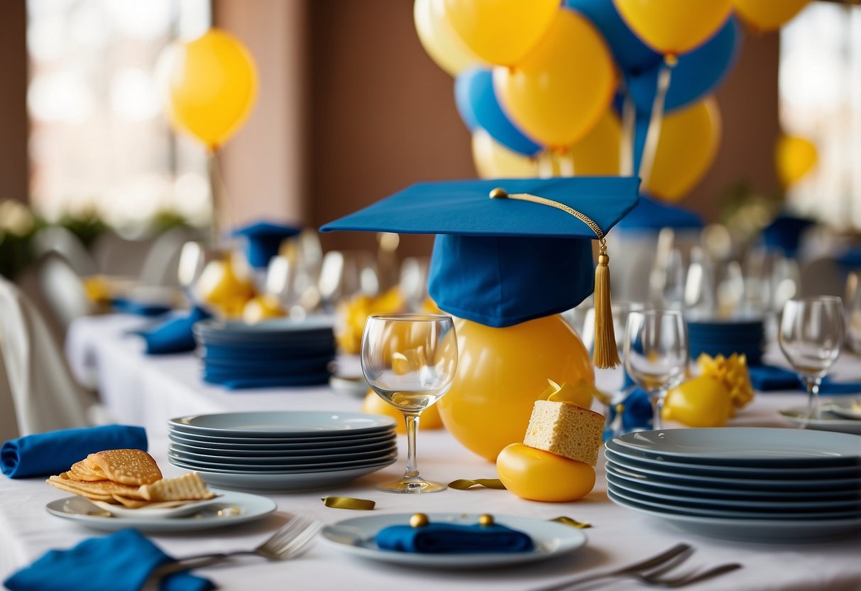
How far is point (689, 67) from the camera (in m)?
2.721
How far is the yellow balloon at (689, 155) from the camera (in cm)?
296.9
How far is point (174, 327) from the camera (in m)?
2.363
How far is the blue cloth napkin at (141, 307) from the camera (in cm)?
316.2
